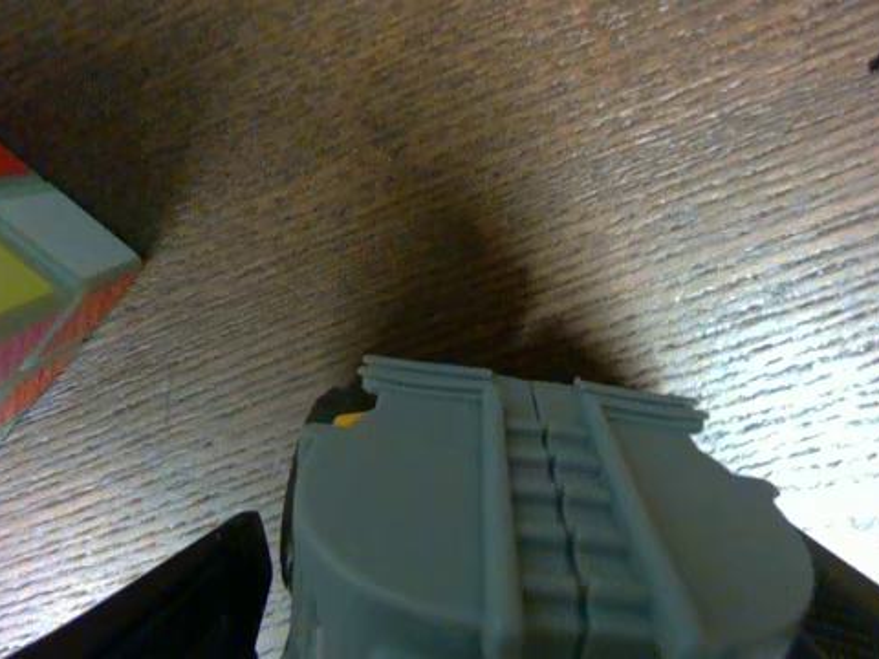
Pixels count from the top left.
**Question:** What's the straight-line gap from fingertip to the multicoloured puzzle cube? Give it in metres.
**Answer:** Close to 0.075 m.

